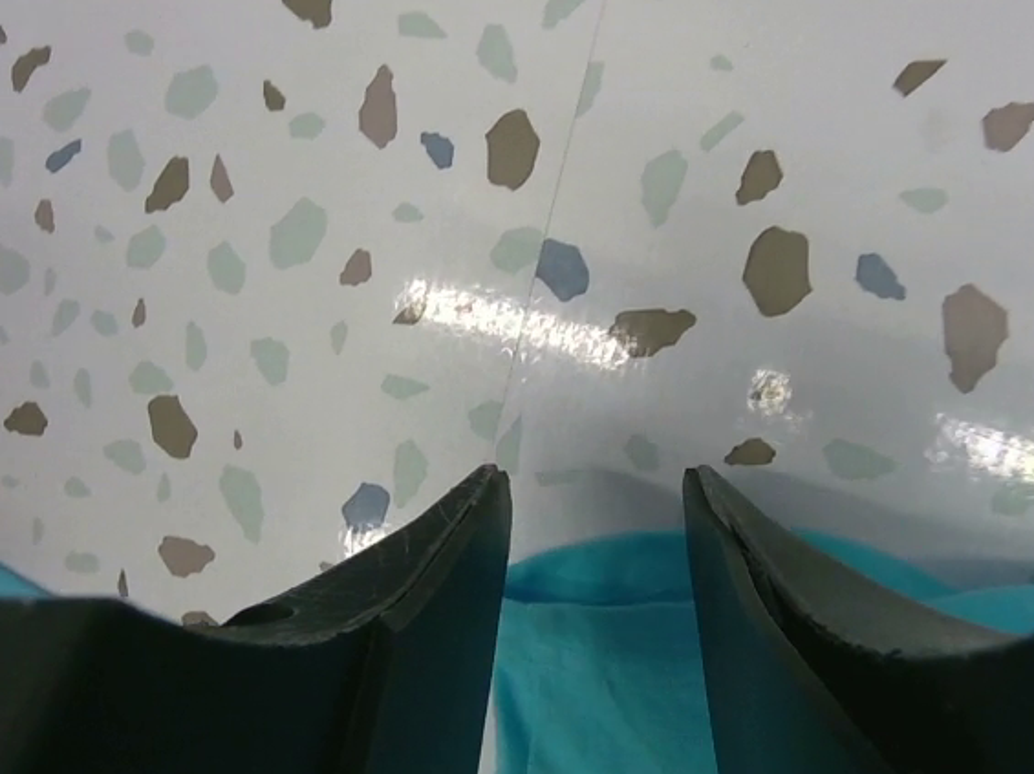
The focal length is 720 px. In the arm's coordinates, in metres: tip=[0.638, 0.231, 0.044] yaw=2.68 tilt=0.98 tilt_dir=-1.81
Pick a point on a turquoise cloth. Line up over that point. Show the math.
Turquoise cloth: pixel (604, 732)
Spot straight below the gripper: (618, 478)
Gap right in the picture ≈ -0.003 m
Gap up in the picture ≈ -0.059 m
Picture right, in the arm's axes = (cos(yaw), sin(yaw)) = (cos(2.68), sin(2.68)) = (-0.895, 0.445)
Picture up, in the arm's axes = (-sin(yaw), cos(yaw)) = (-0.445, -0.895)
Move = gap right * picture right + gap up * picture up = -0.003 * (-0.895, 0.445) + (-0.059) * (-0.445, -0.895) = (0.029, 0.051) m
Target = tip + move = (0.638, 0.231) + (0.029, 0.051) = (0.667, 0.282) m
Distance to move = sqrt(0.029^2 + 0.051^2) = 0.059 m
Lined up to begin with (within 0.02 m)? 0.059 >= 0.02, so no
